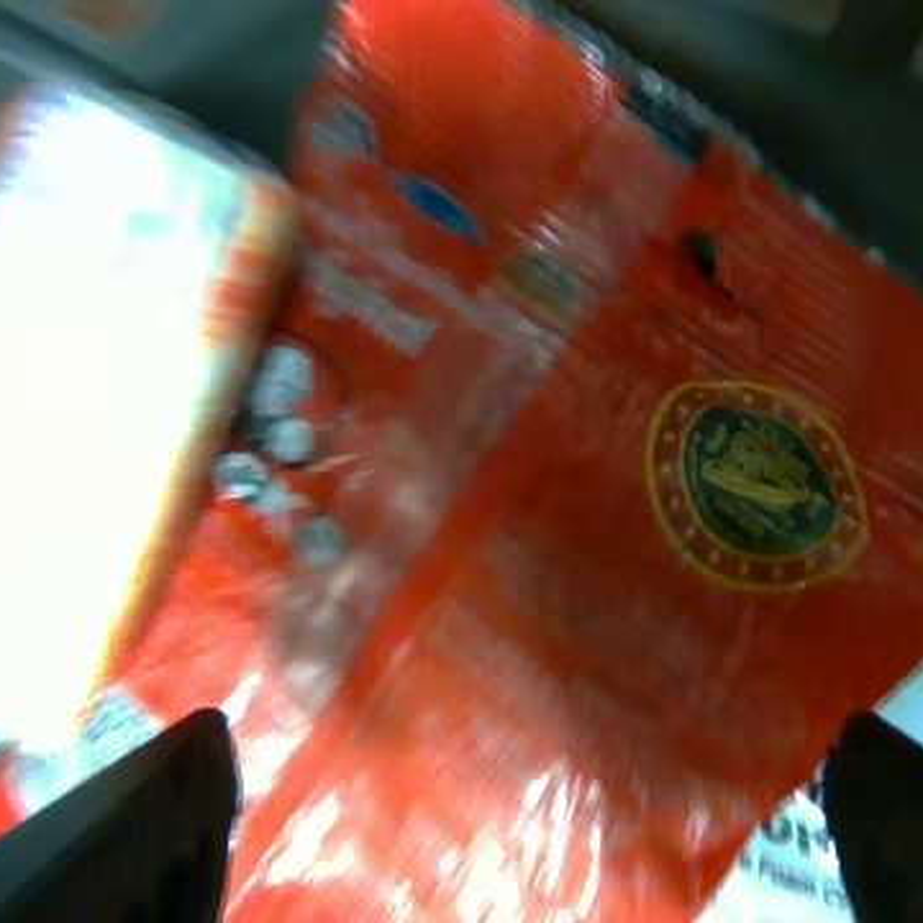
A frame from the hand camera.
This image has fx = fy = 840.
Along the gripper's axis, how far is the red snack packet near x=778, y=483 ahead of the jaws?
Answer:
Estimated 0.7 in.
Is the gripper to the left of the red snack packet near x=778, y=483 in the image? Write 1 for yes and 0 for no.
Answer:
1
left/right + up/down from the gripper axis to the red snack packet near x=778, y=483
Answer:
It's 1.2 in right and 1.0 in up.
